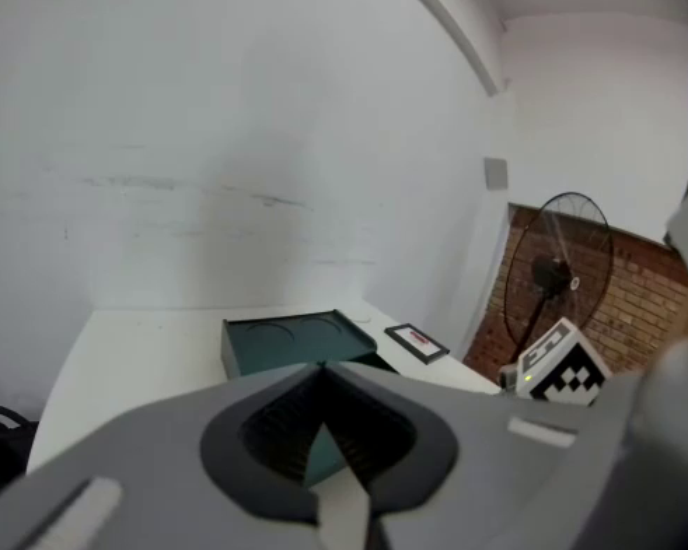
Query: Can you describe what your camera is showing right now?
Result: A gripper reaches over a white table against a scuffed white wall, with a dark green box and a small framed item on the table, and a black fan in front of a brick wall to the right.
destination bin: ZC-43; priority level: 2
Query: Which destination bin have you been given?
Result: The destination bin is ZC-43.
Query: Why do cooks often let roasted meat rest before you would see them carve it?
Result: Resting helps the meat hold on to its juices when it is cut.
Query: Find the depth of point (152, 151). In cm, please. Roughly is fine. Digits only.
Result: 27
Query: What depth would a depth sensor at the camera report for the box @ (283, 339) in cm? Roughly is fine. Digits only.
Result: 34
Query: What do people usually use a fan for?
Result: A fan is normally used to move air and keep people cool.
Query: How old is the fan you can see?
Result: I can't tell from the photo.
